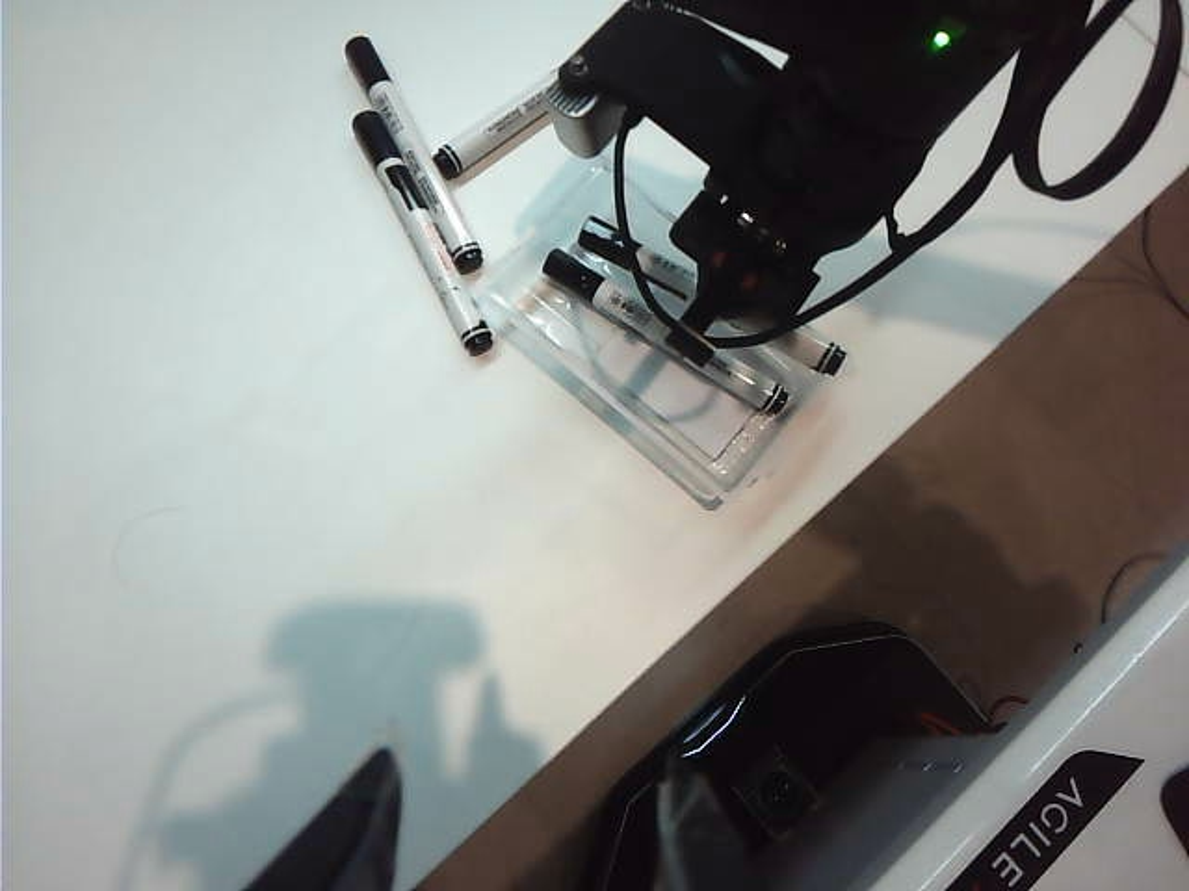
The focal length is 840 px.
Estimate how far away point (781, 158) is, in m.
0.290
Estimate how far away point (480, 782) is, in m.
0.389
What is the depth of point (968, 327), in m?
0.466
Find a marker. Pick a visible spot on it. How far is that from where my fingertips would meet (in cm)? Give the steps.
Where the fingertips would meet: at (527, 785), depth ≈ 9.5 cm
Marker: at (368, 129), depth ≈ 44.9 cm
Forward = object depth - fingertip depth = 44.9 - 9.5 = 35.4 cm
Right of the fingertips ≈ -11.9 cm
Down from the fingertips ≈ -20.7 cm
Straight-line distance = sqrt(forward^2 + right^2 + down^2) = sqrt(35.4^2 + (-11.9)^2 + (-20.7)^2) = 42.7 cm
